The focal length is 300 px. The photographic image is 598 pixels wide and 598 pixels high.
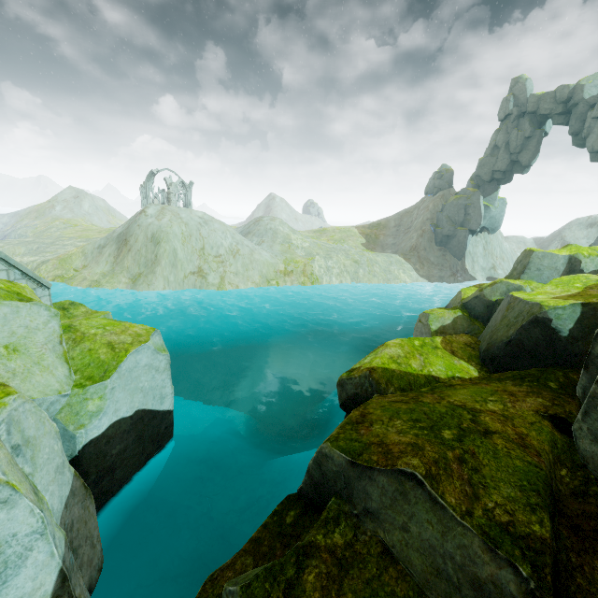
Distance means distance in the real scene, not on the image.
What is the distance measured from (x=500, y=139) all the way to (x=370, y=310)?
35.8 m

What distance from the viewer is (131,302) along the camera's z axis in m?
30.5

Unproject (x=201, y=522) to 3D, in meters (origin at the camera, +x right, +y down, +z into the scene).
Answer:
(-3.53, 8.09, 10.80)

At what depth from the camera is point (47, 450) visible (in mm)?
5121

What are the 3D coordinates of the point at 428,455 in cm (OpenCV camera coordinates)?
(210, 255, 486)

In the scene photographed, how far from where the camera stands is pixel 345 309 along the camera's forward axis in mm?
37469

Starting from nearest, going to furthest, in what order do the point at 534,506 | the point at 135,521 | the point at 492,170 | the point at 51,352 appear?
the point at 534,506 → the point at 51,352 → the point at 135,521 → the point at 492,170

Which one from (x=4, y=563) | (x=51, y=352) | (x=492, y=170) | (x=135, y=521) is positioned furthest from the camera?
(x=492, y=170)

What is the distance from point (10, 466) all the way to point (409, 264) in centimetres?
4974

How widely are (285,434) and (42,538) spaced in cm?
1567

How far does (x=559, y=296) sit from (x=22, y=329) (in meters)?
16.5

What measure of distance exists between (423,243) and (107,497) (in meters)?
52.0

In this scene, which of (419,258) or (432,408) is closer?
(432,408)

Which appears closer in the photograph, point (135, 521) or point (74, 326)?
point (74, 326)

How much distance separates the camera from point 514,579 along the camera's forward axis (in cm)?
354

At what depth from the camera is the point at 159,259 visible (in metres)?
32.2

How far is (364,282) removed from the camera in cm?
4238

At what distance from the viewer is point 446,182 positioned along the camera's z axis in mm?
54531

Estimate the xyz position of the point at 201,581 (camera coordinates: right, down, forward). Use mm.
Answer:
(-3125, 9047, 9570)

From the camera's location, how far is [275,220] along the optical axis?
4569 centimetres

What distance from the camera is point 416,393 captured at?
25.7 ft

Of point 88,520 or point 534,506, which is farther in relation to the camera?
point 88,520

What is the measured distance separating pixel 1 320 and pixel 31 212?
83.3 metres
